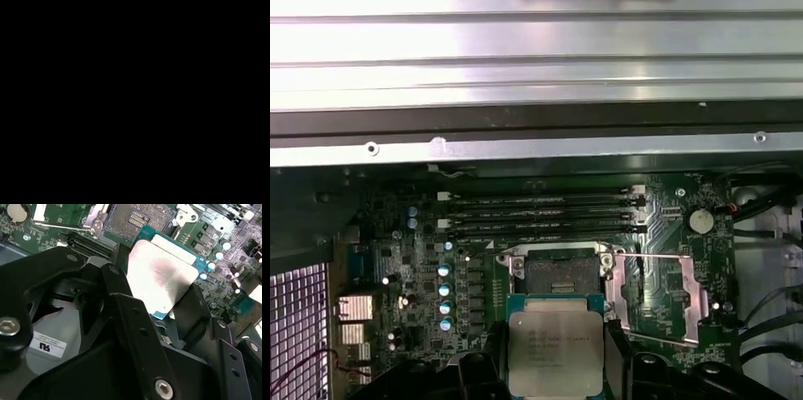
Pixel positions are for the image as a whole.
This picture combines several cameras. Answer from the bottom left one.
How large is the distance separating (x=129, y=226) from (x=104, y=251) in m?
0.040

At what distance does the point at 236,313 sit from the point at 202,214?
133 mm

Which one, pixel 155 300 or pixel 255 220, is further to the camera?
pixel 255 220

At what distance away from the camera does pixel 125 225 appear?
0.787ft

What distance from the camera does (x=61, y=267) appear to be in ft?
0.314

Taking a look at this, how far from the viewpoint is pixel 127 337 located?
0.074m

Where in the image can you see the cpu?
[161,270]

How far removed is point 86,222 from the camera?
23.6 cm

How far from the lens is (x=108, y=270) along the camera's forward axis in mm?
108

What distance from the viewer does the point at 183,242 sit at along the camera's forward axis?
0.248m

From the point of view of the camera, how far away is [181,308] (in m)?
0.148

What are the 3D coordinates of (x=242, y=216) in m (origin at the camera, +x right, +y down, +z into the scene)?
(0.105, -0.081, 0.214)

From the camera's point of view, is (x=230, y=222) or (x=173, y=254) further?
(x=230, y=222)

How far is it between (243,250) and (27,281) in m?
0.234

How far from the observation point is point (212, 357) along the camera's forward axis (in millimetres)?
94

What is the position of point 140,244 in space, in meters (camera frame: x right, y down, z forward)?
(0.005, -0.033, 0.133)

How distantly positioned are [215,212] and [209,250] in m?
0.040

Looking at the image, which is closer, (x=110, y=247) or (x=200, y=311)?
(x=200, y=311)
